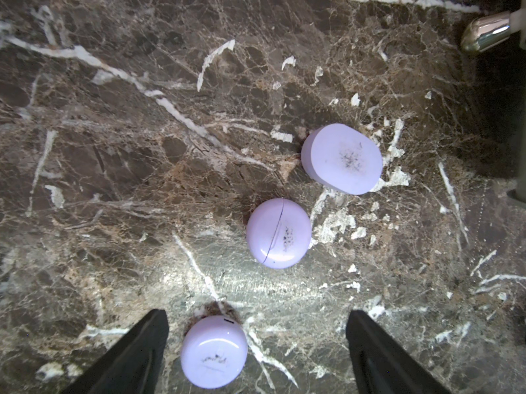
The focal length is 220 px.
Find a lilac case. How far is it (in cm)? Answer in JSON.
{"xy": [279, 226], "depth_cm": 15.7}
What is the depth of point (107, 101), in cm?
14.5
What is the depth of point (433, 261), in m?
0.21
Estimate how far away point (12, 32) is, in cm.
13.2
